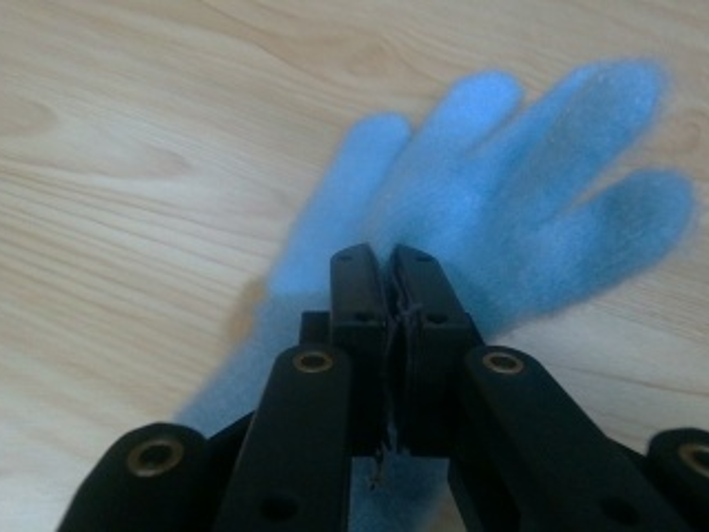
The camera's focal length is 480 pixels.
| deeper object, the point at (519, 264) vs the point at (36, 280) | point at (36, 280) |
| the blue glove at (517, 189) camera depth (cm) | 11 |
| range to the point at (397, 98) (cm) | 16 |
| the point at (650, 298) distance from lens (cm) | 14 |
